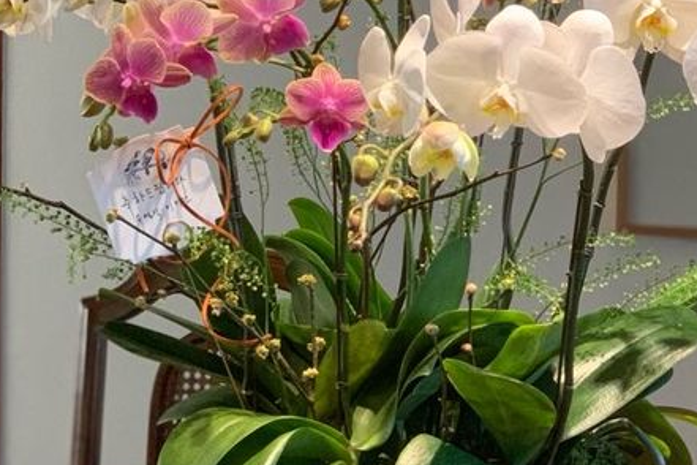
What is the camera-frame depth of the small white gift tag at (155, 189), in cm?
127.8
